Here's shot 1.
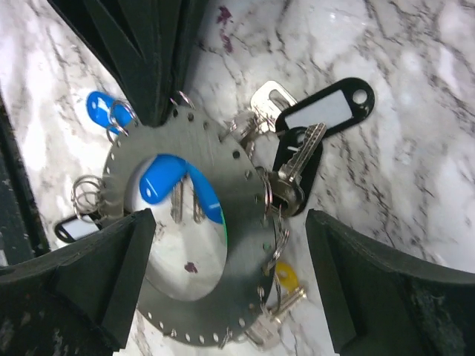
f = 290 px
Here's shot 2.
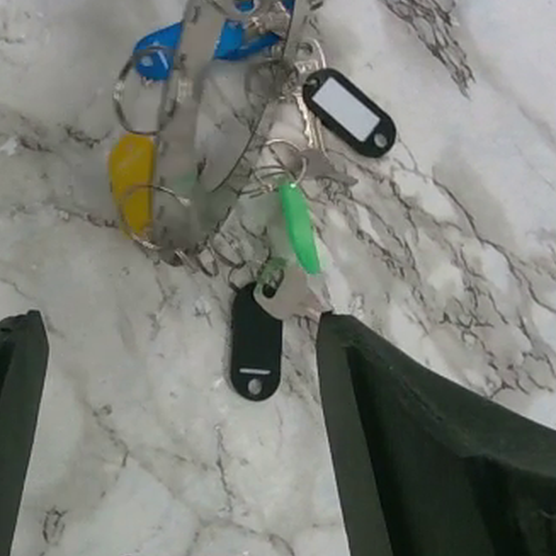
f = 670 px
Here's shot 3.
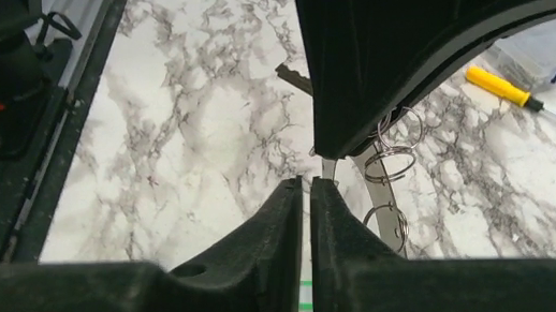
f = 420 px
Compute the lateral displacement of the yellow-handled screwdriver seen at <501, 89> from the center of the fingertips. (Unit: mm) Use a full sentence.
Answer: Laterally, the yellow-handled screwdriver seen at <501, 89> lies away from the gripper tips by 227 millimetres to the right.
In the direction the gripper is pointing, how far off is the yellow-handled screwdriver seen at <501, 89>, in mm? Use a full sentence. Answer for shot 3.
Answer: Along the gripper's pointing direction, the yellow-handled screwdriver seen at <501, 89> lies ahead of the fingertips by 295 millimetres.
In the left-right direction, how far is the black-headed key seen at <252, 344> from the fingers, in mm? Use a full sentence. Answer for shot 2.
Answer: Measured sideways from the fingers, the position of the black-headed key seen at <252, 344> is 25 millimetres to the right.
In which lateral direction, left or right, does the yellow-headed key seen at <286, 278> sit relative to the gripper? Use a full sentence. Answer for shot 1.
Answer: With respect to the fingers, the yellow-headed key seen at <286, 278> is located on the right.
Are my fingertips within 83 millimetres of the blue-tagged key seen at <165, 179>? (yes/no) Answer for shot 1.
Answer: yes
